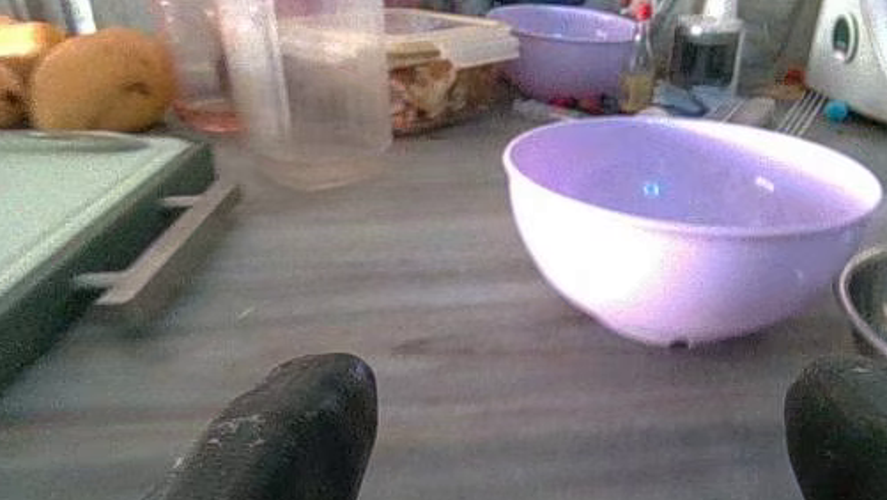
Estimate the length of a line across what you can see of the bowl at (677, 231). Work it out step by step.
Actual size ≈ 10.9 cm
Endpoints: (519, 231), (863, 231)
Size in pixels = 863 - 519 = 344 px
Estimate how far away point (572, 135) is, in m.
0.297
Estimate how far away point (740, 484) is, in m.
0.200
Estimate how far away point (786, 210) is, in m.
0.281
